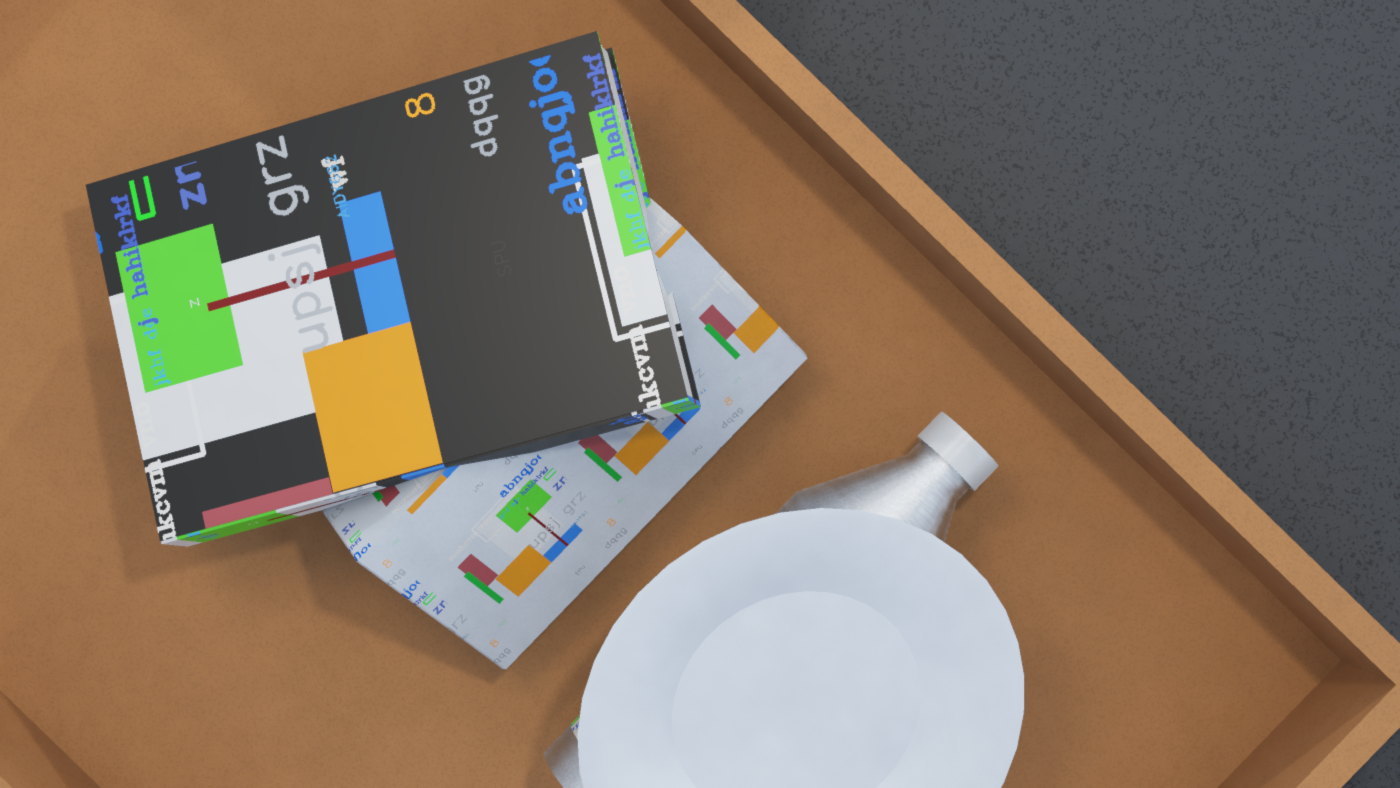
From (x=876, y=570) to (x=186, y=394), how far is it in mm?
258

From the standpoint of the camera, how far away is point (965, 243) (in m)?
0.832

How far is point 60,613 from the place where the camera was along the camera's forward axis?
906 millimetres

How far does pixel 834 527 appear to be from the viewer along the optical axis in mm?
804

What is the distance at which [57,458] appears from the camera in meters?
0.905

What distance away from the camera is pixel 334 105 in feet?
2.966

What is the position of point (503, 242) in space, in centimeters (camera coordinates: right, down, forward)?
(-7.0, -5.4, 82.0)

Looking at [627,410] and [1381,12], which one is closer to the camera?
[627,410]

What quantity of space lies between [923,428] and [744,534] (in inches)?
5.29

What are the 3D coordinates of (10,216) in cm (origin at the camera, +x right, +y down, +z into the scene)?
(-27.2, -7.0, 90.5)

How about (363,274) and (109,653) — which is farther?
(109,653)

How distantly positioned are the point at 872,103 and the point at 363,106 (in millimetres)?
204

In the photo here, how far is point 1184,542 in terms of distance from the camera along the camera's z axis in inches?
35.62

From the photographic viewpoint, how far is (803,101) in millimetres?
832

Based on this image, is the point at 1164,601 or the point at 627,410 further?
the point at 1164,601

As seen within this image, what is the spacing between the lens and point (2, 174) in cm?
90.4

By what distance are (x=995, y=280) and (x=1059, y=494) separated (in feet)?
0.374

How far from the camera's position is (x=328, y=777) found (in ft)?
2.973

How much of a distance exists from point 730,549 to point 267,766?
0.230 meters

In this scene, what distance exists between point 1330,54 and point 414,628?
1.400 feet

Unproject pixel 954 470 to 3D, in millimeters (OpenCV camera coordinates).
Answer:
(95, 29, 859)
